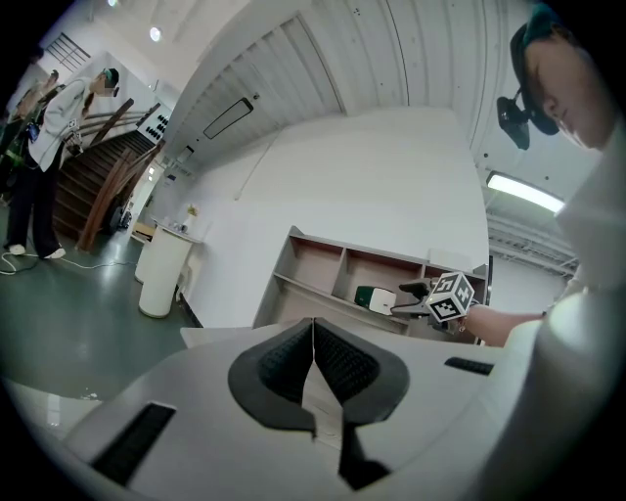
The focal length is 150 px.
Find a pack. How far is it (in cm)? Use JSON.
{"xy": [375, 299], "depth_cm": 43.2}
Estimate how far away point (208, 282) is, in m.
1.19
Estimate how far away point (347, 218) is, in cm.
80.5
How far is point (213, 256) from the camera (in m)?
1.28
